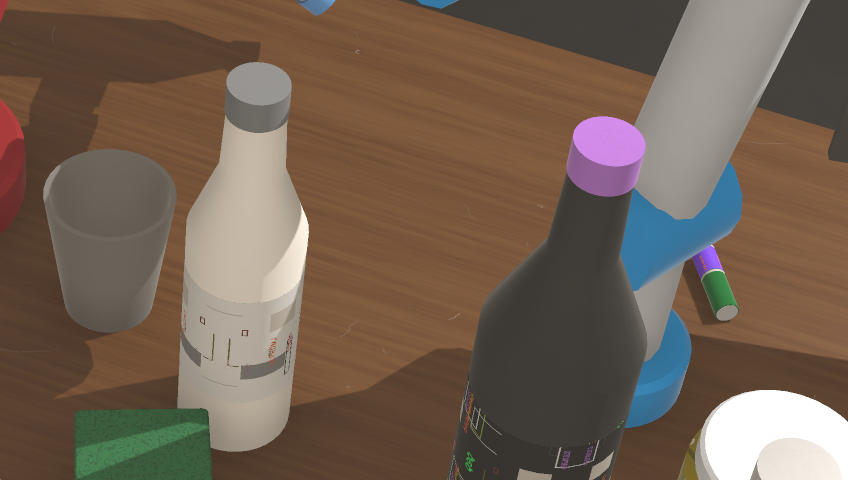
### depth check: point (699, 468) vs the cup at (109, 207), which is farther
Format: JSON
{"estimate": "cup at (109, 207)"}

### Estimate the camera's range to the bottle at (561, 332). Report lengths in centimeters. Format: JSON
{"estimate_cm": 89.3}

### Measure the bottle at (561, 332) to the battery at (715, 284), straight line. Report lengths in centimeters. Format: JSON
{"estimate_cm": 33.3}

